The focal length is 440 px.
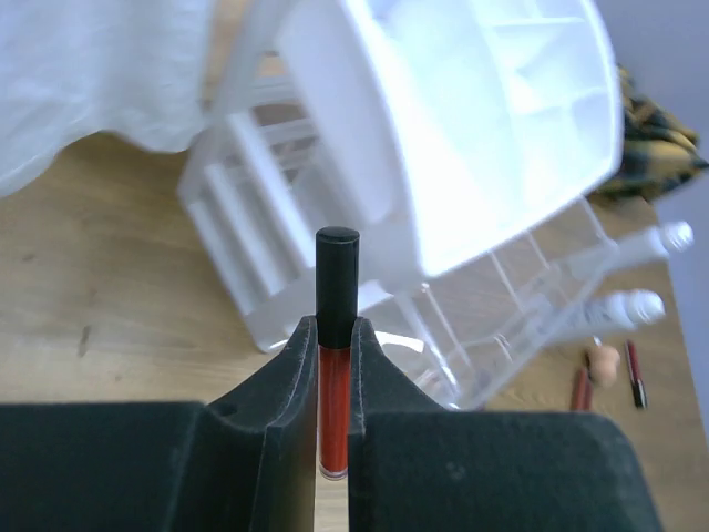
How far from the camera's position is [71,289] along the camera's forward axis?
0.319 meters

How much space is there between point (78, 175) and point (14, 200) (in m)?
0.047

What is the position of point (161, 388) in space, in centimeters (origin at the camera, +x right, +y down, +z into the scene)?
(-15.0, 9.0, 33.0)

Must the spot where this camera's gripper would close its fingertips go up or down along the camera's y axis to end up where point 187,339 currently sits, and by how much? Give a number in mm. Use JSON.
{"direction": "down", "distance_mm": 37}

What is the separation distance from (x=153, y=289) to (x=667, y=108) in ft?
3.075

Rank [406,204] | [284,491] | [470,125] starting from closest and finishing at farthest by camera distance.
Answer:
1. [284,491]
2. [406,204]
3. [470,125]

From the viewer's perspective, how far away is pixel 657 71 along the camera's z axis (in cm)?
73.8

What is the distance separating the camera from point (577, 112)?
320 millimetres

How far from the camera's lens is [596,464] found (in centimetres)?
3.1

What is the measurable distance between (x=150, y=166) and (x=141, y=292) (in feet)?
0.372

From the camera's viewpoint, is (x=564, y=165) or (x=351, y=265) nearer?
(x=351, y=265)

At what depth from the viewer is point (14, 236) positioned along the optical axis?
0.311 meters

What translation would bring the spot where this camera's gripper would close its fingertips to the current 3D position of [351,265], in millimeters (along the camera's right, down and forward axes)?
(5, -21, -13)

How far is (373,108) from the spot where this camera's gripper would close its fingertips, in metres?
0.093

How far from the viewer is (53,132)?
19.2cm

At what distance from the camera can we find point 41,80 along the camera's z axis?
170 mm

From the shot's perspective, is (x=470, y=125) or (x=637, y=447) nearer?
(x=470, y=125)

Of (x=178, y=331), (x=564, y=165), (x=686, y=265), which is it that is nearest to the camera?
(x=564, y=165)

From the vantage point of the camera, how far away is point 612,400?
2.014ft

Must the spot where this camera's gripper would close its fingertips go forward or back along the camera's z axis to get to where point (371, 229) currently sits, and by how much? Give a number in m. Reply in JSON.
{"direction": "forward", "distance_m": 0.056}

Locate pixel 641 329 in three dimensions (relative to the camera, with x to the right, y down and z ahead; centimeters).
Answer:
(47.2, 9.7, 71.2)

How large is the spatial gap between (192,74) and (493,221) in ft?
0.607

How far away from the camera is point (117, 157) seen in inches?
14.35

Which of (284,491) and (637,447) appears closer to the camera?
(284,491)

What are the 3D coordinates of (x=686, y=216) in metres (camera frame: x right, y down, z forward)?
(0.653, -0.109, 0.851)

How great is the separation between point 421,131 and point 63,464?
0.829 feet

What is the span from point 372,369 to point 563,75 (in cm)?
31.7
